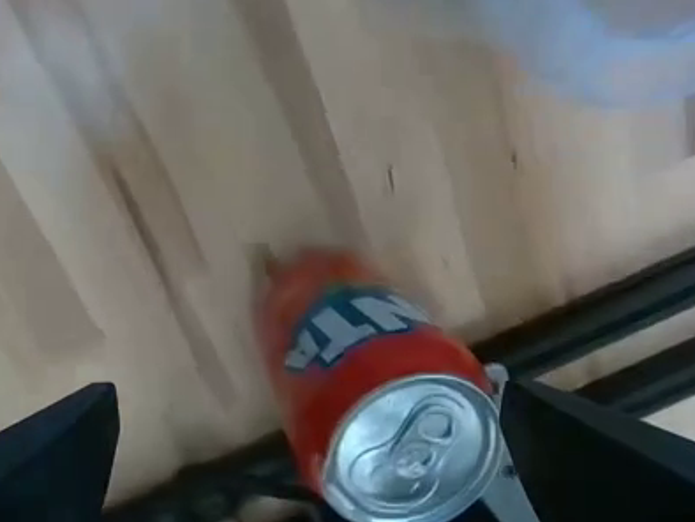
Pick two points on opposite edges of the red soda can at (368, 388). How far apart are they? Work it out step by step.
Actual span ≈ 5.9 cm
Edges: (286, 414), (473, 357)
Span in the image = √((473 - 286)² + (414 - 357)²) = 195 px
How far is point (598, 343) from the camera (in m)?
0.294
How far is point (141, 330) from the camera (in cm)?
26.7
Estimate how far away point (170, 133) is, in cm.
23.7
